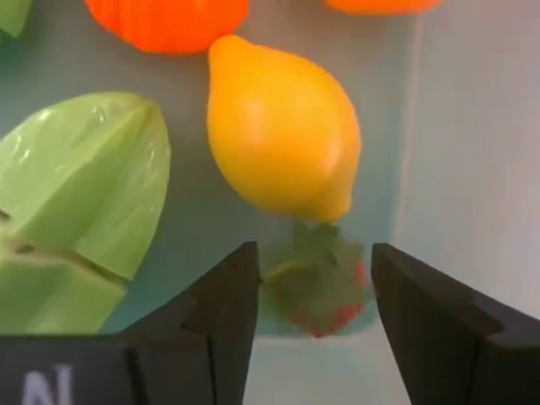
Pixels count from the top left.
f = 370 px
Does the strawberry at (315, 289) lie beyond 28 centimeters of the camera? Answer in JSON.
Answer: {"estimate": false}
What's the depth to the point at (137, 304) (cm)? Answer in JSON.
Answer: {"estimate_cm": 13.7}
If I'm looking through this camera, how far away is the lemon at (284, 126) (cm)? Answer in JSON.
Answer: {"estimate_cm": 10.2}
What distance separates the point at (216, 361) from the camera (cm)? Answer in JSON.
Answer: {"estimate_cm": 7.0}
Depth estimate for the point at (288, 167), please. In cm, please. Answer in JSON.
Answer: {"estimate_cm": 10.5}
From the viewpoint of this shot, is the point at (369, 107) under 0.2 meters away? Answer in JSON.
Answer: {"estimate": true}
